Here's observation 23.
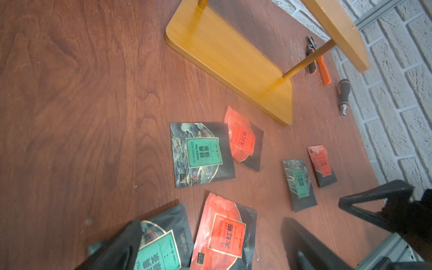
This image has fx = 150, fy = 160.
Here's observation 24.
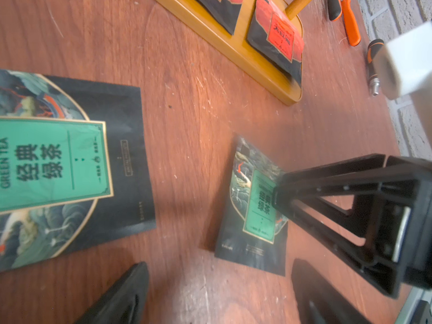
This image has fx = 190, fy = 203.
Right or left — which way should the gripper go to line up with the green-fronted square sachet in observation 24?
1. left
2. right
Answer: 1.
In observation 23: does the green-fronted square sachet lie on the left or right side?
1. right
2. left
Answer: 1.
